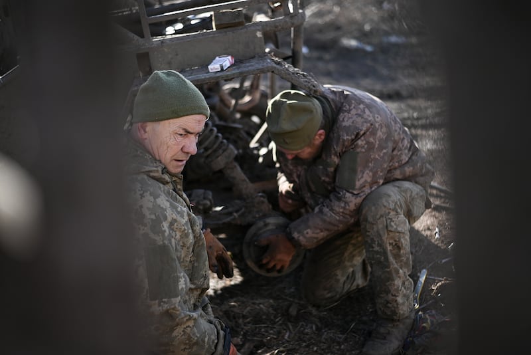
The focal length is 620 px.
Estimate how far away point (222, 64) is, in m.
4.22
